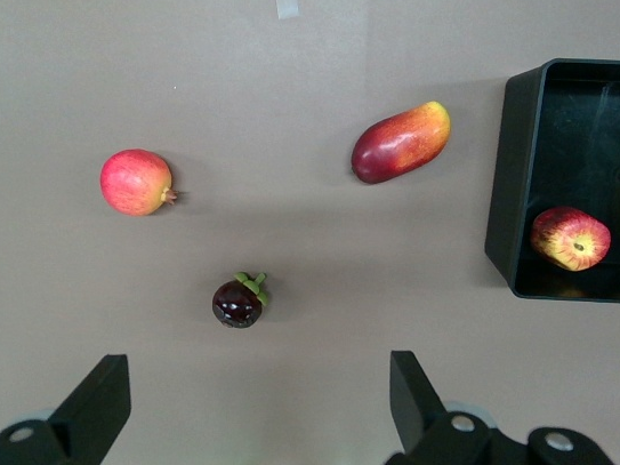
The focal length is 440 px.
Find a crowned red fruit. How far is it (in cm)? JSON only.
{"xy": [135, 183], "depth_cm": 48.1}
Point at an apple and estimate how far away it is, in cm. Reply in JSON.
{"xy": [570, 237], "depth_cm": 48.0}
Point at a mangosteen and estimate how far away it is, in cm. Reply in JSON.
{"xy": [240, 301], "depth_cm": 51.7}
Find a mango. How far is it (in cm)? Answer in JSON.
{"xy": [401, 141], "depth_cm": 46.9}
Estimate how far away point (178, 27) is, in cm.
50.8
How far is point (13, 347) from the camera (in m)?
0.608
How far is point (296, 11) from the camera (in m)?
0.499
